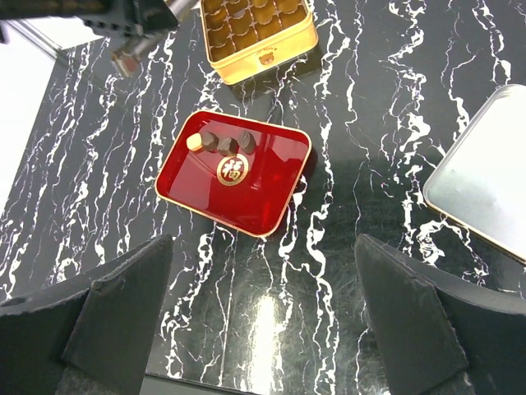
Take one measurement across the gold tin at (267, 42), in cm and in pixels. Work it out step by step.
Real span ≈ 19.5 cm
Edge pixels: (205, 42), (317, 42)
Apparent span = 317 − 205 = 112 px
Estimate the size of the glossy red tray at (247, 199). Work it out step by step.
Real span ≈ 16.6 cm
Edge pixels: (211, 218), (252, 121)
Apparent span = √((252 − 211)² + (218 − 121)²) = 105 px
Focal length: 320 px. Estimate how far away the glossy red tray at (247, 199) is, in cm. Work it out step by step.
Distance = focal length × real span / apparent span = 320 × 16.6 / 105 = 50.6 cm
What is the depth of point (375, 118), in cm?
45.6
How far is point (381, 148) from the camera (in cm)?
43.8
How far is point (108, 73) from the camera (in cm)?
72.9
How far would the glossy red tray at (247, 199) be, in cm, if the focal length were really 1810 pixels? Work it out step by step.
Distance = focal length × real span / apparent span = 1810 × 16.6 / 105 = 286.2 cm
